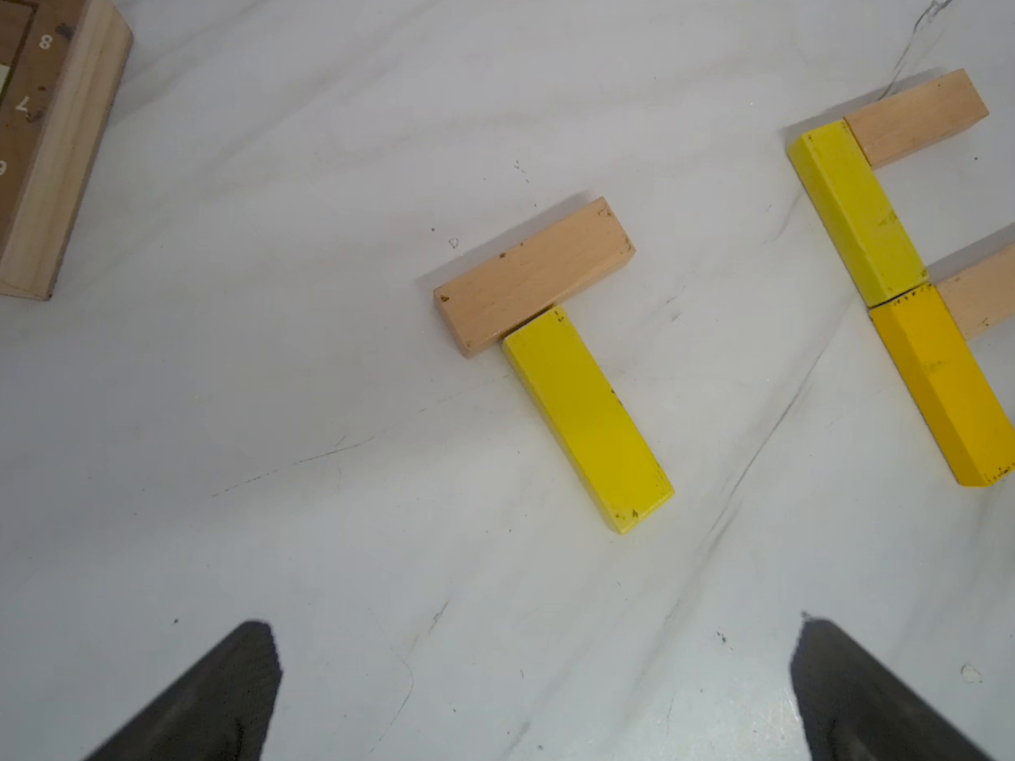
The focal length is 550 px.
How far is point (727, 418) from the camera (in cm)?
25.1
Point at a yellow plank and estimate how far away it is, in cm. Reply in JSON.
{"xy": [587, 421], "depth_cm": 22.5}
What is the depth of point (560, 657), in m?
0.218
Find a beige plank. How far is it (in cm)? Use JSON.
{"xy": [532, 277], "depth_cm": 23.6}
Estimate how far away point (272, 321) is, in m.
0.228
